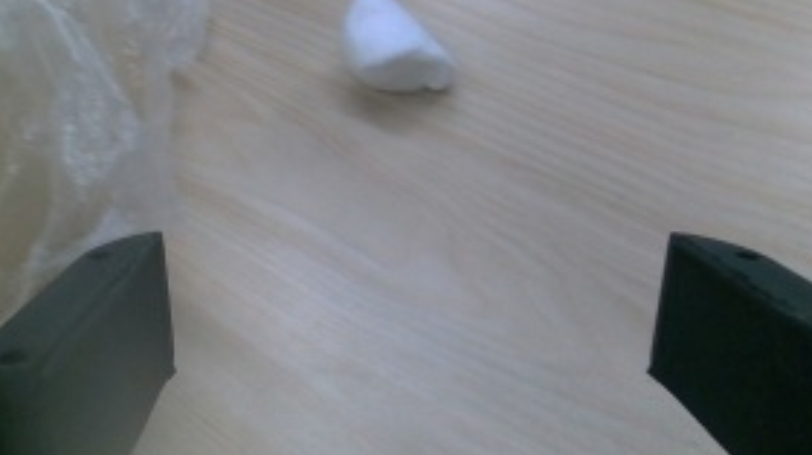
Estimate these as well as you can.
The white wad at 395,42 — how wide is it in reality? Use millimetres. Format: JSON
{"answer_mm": 30}
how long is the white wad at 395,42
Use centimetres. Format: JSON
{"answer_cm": 4.2}
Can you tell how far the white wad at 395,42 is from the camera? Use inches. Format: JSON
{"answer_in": 8.8}
